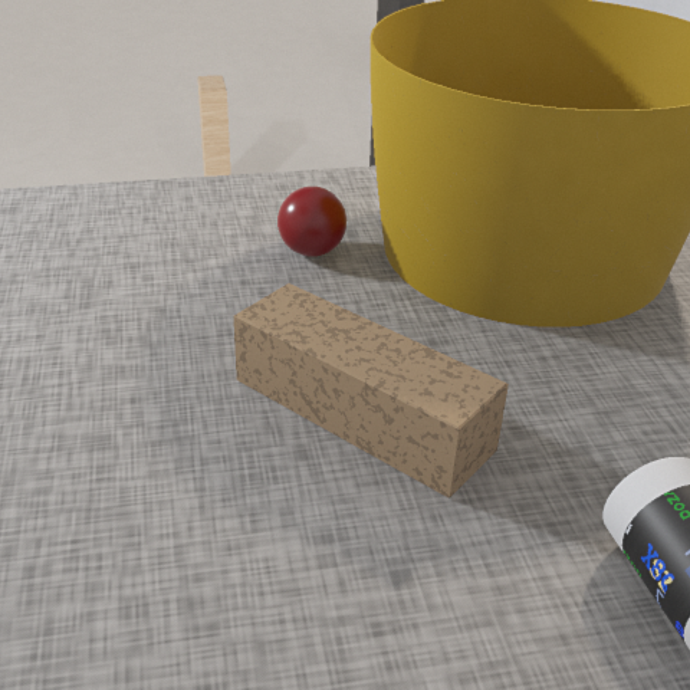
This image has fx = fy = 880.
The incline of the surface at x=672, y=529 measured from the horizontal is 42 degrees.
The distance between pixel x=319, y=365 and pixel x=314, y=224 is 0.148 m.
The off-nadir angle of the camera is 55 degrees.
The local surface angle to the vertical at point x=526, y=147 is 4 degrees.
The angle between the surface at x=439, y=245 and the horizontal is 82 degrees.
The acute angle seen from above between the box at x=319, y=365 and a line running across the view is 39 degrees.
